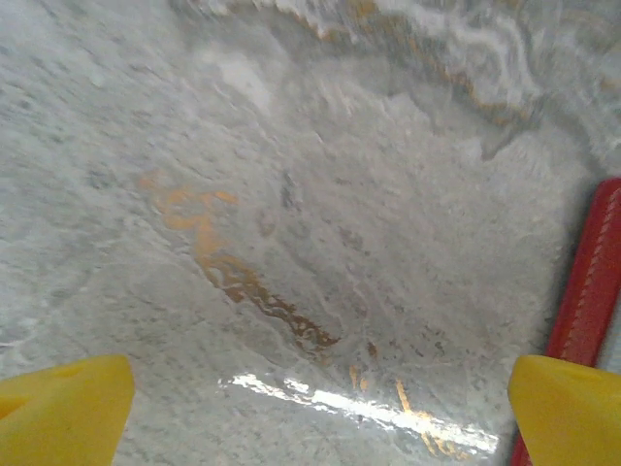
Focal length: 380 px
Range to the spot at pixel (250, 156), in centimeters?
10.4 centimeters

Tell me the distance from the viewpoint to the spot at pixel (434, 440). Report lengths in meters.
0.113 meters

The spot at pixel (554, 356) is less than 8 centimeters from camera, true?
No

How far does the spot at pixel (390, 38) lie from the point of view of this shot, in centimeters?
10.1 centimeters

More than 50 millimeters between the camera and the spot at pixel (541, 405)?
Yes

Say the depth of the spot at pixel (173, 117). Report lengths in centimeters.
10.3 centimeters

